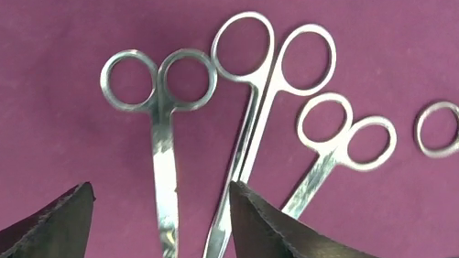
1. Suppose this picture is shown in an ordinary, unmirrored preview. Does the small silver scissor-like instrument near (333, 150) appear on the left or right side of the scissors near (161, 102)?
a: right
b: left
a
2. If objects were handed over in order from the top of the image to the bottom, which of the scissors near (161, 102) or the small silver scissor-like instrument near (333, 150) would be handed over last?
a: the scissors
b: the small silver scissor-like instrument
b
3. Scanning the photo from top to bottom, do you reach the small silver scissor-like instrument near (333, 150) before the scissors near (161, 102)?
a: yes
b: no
b
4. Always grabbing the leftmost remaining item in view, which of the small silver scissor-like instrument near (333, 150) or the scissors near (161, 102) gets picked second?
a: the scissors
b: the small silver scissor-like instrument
b
